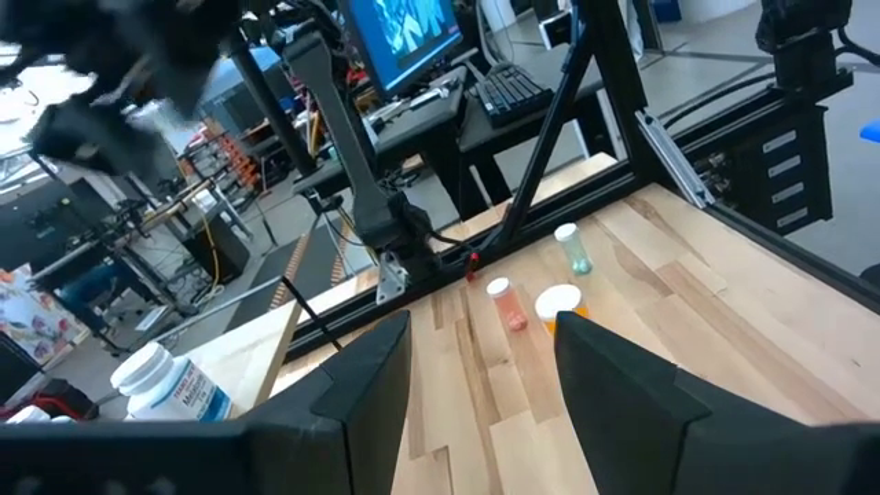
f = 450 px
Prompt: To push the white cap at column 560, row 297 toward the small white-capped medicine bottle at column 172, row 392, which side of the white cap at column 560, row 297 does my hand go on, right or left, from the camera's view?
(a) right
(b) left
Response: (a) right

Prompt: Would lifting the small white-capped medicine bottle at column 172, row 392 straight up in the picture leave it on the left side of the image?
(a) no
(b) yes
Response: (b) yes

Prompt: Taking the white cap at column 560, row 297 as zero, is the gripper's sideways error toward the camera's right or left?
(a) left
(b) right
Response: (a) left

